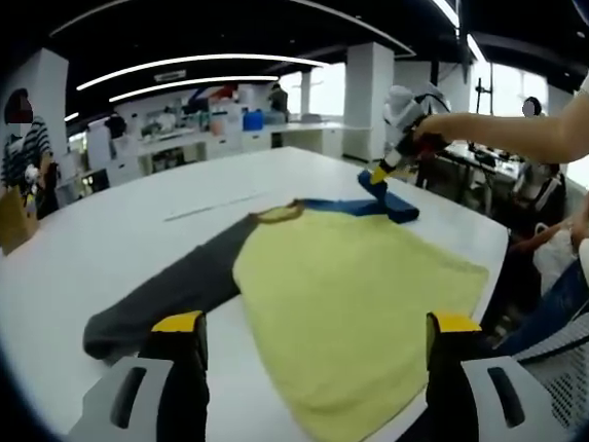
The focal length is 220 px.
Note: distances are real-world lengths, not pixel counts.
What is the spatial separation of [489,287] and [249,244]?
43.0 centimetres

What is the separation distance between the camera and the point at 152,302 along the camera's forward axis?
0.250 meters

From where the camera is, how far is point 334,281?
0.298 m

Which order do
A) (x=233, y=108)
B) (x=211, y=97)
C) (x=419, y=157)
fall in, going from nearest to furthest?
(x=419, y=157) → (x=233, y=108) → (x=211, y=97)

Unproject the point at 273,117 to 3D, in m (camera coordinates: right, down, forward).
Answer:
(-0.367, -1.698, 3.321)

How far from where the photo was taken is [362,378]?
167 mm

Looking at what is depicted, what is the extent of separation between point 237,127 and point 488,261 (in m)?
2.621

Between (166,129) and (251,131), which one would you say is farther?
(166,129)

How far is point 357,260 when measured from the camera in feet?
1.105

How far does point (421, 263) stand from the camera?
1.040 feet

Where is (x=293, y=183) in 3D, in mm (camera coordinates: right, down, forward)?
(-4, -117, 674)

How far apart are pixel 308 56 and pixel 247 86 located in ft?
6.624

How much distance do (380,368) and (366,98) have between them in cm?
449.9

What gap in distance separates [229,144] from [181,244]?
215.3 cm

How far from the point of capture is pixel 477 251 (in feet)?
1.081

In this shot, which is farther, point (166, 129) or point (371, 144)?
point (166, 129)

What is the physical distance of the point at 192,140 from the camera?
7.159 ft

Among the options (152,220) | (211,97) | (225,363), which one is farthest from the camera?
(211,97)

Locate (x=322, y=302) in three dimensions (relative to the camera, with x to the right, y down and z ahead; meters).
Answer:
(0.034, 0.104, 0.264)

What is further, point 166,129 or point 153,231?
point 166,129

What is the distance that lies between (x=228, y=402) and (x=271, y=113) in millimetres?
3698

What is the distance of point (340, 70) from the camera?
171.91 inches

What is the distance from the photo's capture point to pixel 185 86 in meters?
4.928
